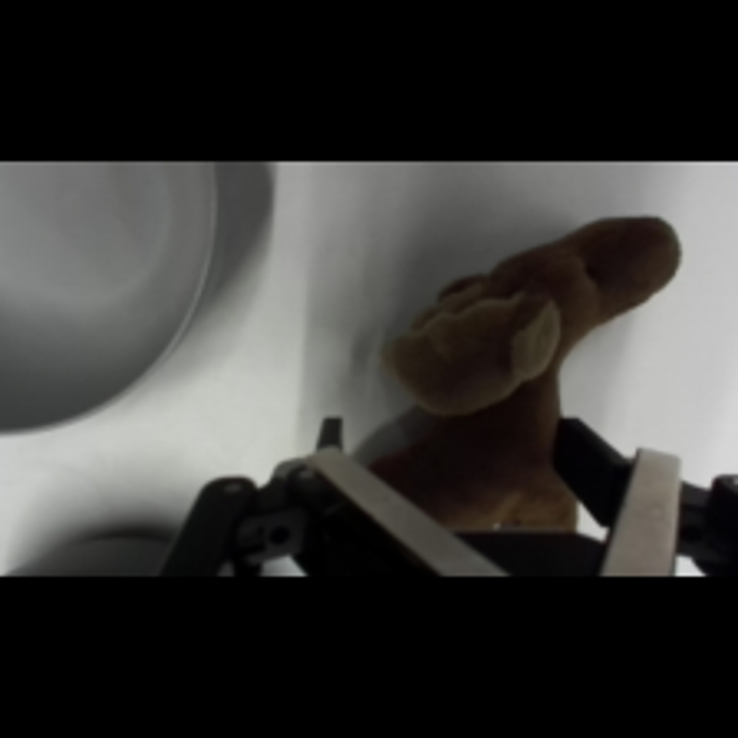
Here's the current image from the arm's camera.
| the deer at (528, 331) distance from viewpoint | 0.130 m |
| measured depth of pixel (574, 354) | 0.199 m |
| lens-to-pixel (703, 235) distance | 0.186 m |
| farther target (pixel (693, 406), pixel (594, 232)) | Pixel (693, 406) |
